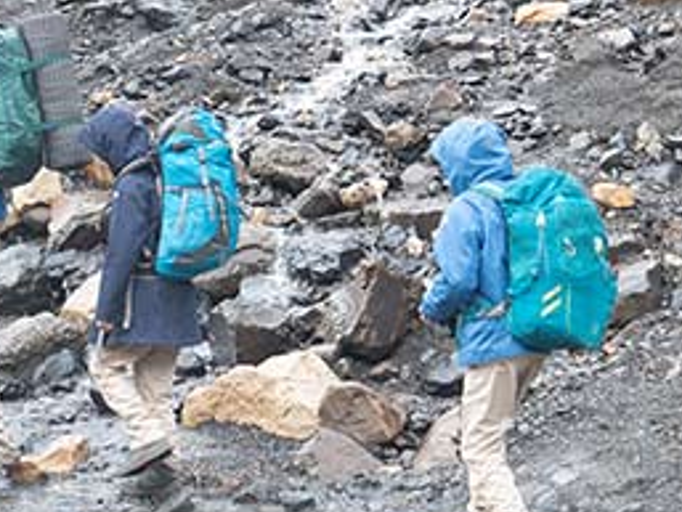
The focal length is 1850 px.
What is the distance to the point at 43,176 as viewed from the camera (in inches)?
406

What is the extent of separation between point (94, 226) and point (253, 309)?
156cm

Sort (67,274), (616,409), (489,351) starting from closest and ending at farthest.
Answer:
(489,351) < (616,409) < (67,274)

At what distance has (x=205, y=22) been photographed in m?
12.4

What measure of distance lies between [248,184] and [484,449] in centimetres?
416

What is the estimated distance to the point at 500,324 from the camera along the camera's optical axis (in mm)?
5988

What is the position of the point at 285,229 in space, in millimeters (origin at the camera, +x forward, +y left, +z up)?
(9489, 283, 137)

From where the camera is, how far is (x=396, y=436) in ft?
24.8

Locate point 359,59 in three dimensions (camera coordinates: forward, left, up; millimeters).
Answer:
(11477, -116, 1221)

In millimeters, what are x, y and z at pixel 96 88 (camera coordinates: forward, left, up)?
(11609, 1522, 1046)

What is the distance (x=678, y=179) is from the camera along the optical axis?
9.24 meters

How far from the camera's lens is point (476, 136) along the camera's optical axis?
20.1ft

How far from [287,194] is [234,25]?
2507mm

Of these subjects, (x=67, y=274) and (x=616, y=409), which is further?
(x=67, y=274)

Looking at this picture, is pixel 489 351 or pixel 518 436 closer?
pixel 489 351

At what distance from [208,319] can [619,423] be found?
7.66 feet

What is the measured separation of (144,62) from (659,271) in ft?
15.3

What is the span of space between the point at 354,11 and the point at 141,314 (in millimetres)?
5488

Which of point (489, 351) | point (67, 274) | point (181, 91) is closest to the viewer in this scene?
point (489, 351)

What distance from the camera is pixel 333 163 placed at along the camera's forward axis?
397 inches

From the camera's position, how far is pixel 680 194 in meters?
9.08

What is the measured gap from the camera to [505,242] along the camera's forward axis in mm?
5936
